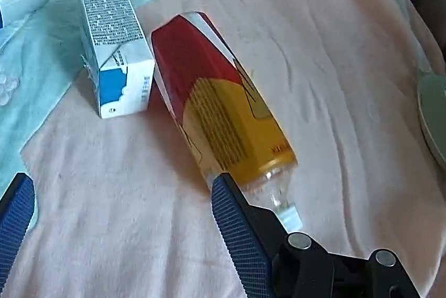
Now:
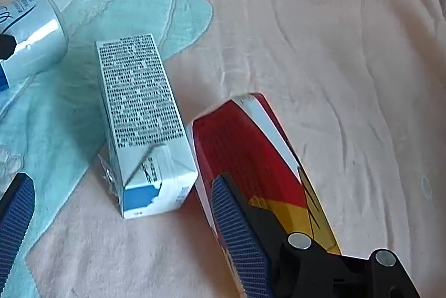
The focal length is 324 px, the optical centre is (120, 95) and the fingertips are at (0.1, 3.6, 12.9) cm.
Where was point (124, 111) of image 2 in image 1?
[99, 24]
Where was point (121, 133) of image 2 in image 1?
[96, 37]
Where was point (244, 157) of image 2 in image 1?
[190, 52]
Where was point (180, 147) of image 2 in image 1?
[141, 44]
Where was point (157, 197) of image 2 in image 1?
[126, 88]
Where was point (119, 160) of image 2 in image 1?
[96, 54]
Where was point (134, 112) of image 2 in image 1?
[107, 24]
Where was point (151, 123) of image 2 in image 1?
[119, 31]
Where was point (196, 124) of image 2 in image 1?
[153, 34]
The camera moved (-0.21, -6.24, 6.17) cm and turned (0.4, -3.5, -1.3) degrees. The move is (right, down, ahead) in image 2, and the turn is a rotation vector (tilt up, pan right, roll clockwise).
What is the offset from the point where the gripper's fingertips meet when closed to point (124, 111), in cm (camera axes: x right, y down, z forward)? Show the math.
Same point in image 1: (99, 24)
Lens distortion: small
Without the rotation = (99, 24) rotated by (-0.4, 3.5, 1.3) degrees = (120, 26)
Disparity in y = 26 − 111 = -85 px
Pixels from centre = 26 − 95 = -69 px
Depth = (focal length × move down − pixels from centre × move ahead) ÷ disparity = (324 × (-6.24) − (-69) × 6.17) ÷ (-85) = (-2021.76 − (-425.73)) ÷ (-85) = -1596.03 ÷ (-85) = 18.8 cm
Right of the camera = (x − centre x) × depth ÷ focal length = (124 − 120) × 18.8 ÷ 324 = 0.2 cm
Down from the camera = (y − centre y) × depth ÷ focal length = (111 − 95) × 18.8 ÷ 324 = 0.9 cm
Offset = (right, down, depth) − fingertips = (0.2, 0.9, 18.8) − (0.1, 3.6, 12.9) = (0.1, -2.7, 5.9) cm
If I closed now, would that point be between the fingertips? no
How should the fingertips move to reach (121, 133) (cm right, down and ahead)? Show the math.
Same point in image 1: (96, 37)
Lens distortion: small
Without the rotation = (96, 37) rotated by (-0.4, 3.5, 1.3) degrees = (117, 39)
Disparity in y = 39 − 133 = -94 px
Pixels from centre = 39 − 95 = -56 px
Depth = (focal length × move down − pixels from centre × move ahead) ÷ disparity = (324 × (-6.24) − (-56) × 6.17) ÷ (-94) = (-2021.76 − (-345.52)) ÷ (-94) = -1676.24 ÷ (-94) = 17.8 cm
Right of the camera = (x − centre x) × depth ÷ focal length = (121 − 120) × 17.8 ÷ 324 = 0.1 cm
Down from the camera = (y − centre y) × depth ÷ focal length = (133 − 95) × 17.8 ÷ 324 = 2.1 cm
Offset = (right, down, depth) − fingertips = (0.1, 2.1, 17.8) − (0.1, 3.6, 12.9) = (0.0, -1.5, 4.9) cm
If I closed now, would that point be between the fingertips? no
